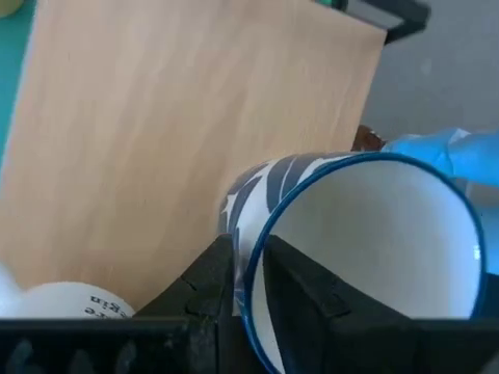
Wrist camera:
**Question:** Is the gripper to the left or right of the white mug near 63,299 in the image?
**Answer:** right

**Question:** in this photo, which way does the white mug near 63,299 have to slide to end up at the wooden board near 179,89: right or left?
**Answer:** right

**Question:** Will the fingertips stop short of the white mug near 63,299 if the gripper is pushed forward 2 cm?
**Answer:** yes

